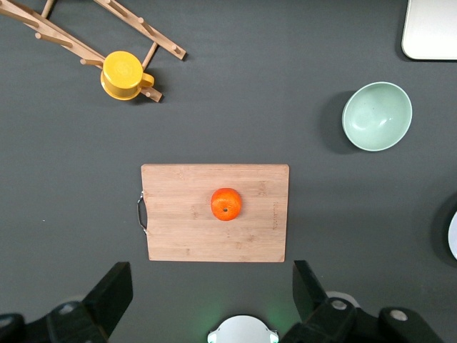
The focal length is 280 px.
fingers to the orange forward along the approach axis = 41 centimetres.
